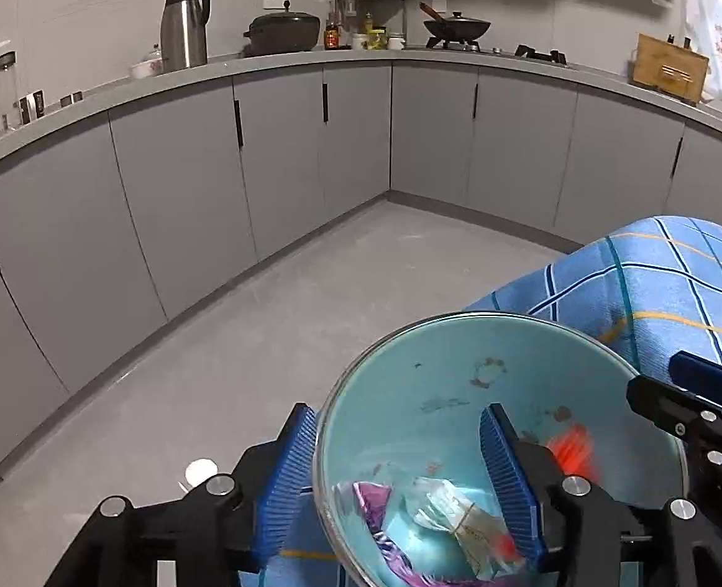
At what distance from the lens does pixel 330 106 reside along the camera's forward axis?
1.331m

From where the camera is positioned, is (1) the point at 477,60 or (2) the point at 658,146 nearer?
(2) the point at 658,146

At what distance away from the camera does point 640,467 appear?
0.181m

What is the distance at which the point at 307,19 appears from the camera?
4.095 feet

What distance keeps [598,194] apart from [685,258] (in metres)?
1.175

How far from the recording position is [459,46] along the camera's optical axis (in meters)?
1.489

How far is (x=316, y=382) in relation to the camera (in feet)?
3.292

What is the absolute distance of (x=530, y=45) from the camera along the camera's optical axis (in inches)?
59.97

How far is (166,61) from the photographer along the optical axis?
0.820 metres

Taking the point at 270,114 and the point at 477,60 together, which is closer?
the point at 270,114

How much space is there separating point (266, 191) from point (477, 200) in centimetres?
91.7

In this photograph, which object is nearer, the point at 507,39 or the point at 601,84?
the point at 601,84

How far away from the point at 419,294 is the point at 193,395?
2.619 feet

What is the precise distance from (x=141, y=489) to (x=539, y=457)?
3.138 ft

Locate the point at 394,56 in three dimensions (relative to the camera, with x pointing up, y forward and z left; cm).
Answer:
(104.0, 144.6, -12.1)

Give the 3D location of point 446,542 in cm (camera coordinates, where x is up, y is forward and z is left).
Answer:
(-22.8, 29.2, -7.4)

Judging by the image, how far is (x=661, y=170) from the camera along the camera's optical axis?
40.91 inches

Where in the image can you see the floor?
(199, 471)
